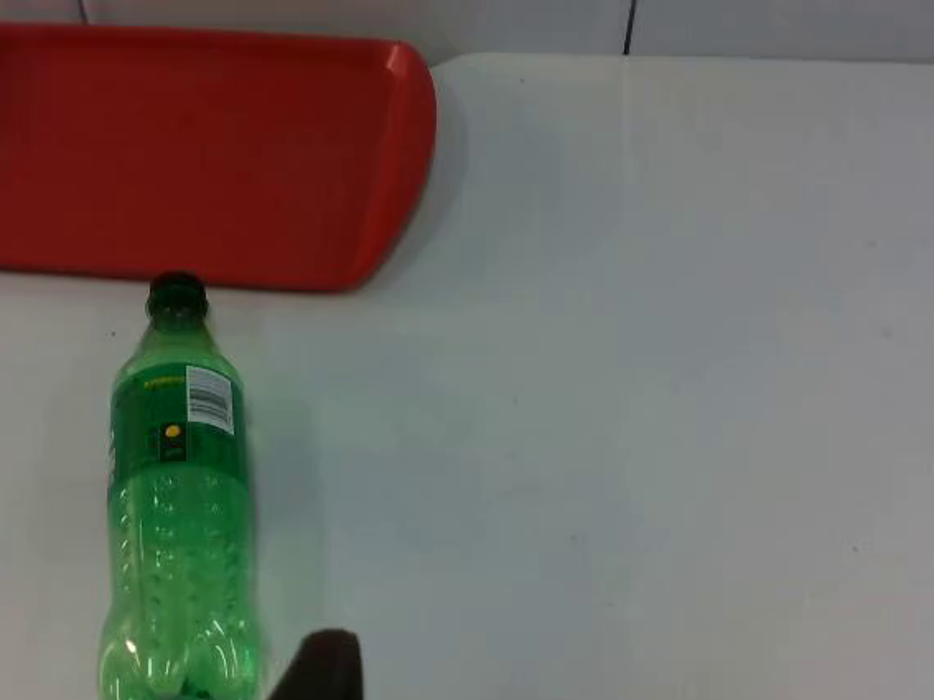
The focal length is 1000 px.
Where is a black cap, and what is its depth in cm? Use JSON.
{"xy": [178, 292], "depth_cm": 51.7}
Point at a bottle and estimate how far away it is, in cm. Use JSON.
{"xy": [178, 649], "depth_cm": 38.7}
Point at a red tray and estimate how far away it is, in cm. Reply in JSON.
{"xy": [259, 160], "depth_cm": 65.3}
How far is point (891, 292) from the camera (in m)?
0.568
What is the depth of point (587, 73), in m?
0.719
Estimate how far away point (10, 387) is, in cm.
53.4
